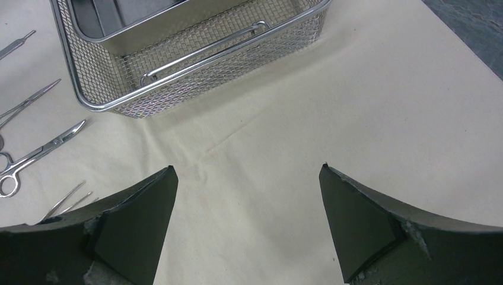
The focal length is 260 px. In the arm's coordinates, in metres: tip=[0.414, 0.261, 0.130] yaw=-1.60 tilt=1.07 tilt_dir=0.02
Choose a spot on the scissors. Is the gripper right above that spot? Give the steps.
Scissors: at (16, 165)
Where the gripper would land: (259, 180)
Gap right in the image ~ -0.290 m
Gap up in the image ~ 0.017 m
Image right, in the arm's axes = (cos(yaw), sin(yaw)) = (cos(-1.60), sin(-1.60)) = (-0.029, -1.000)
Image up, in the arm's axes = (-sin(yaw), cos(yaw)) = (1.000, -0.029)
Move = gap right * image right + gap up * image up = -0.290 * (-0.029, -1.000) + 0.017 * (1.000, -0.029) = (0.025, 0.290) m
New position = tip + move = (0.414, 0.261) + (0.025, 0.290) = (0.439, 0.551) m
Length of the move = sqrt(0.025**2 + 0.290**2) = 0.291 m
Lined up (within 0.02 m)? 0.291 >= 0.02, so no
